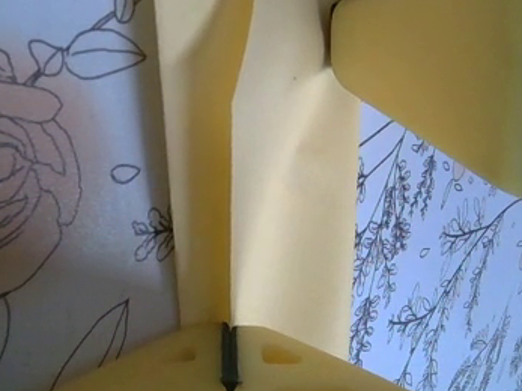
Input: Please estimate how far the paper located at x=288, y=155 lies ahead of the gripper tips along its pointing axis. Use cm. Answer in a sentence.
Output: The forward offset of the paper located at x=288, y=155 from the gripper's fingertips along the gripper's pointing direction is 2.0 cm.
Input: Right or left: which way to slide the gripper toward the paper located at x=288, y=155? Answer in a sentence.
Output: The paper located at x=288, y=155 lies to the gripper's right.
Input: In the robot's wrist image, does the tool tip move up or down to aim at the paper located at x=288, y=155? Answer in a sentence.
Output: For the fingers to point right at the paper located at x=288, y=155, the wrist-cam view says move up.
